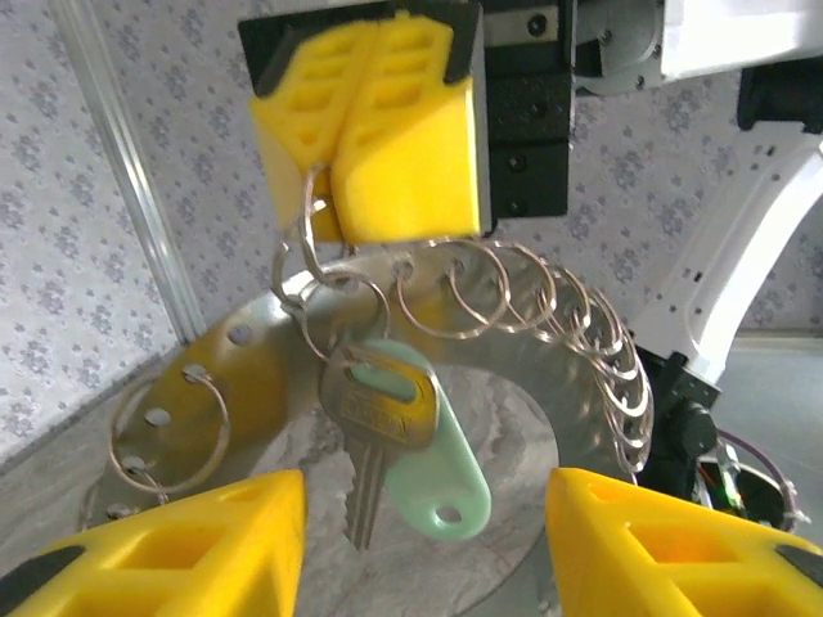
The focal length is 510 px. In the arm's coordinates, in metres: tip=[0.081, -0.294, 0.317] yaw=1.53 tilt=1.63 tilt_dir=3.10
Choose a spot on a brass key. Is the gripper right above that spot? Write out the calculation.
Brass key: pixel (370, 409)
Going straight down, the gripper lands: below the picture
Offset right in the picture ≈ -0.009 m
Offset up in the picture ≈ 0.012 m
Picture right, in the arm's axes = (cos(yaw), sin(yaw)) = (cos(1.53), sin(1.53)) = (0.041, 0.999)
Picture up, in the arm's axes = (-sin(yaw), cos(yaw)) = (-0.999, 0.041)
Move = offset right * picture right + offset up * picture up = -0.009 * (0.041, 0.999) + 0.012 * (-0.999, 0.041) = (-0.012, -0.008) m
Target = tip + move = (0.081, -0.294) + (-0.012, -0.008) = (0.069, -0.302) m
Distance to move = sqrt((-0.012)^2 + (-0.008)^2) = 0.014 m
Lined up (within 0.02 m)? 0.014 < 0.02, so yes
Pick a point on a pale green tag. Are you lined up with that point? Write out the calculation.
Pale green tag: pixel (444, 478)
Going straight down, the gripper lands: below the picture
Offset right in the picture ≈ 0.003 m
Offset up in the picture ≈ 0.008 m
Picture right, in the arm's axes = (cos(yaw), sin(yaw)) = (cos(1.53), sin(1.53)) = (0.041, 0.999)
Picture up, in the arm's axes = (-sin(yaw), cos(yaw)) = (-0.999, 0.041)
Move = offset right * picture right + offset up * picture up = 0.003 * (0.041, 0.999) + 0.008 * (-0.999, 0.041) = (-0.008, 0.003) m
Target = tip + move = (0.081, -0.294) + (-0.008, 0.003) = (0.073, -0.291) m
Distance to move = sqrt((-0.008)^2 + 0.003^2) = 0.009 m
Lined up (within 0.02 m)? 0.009 < 0.02, so yes
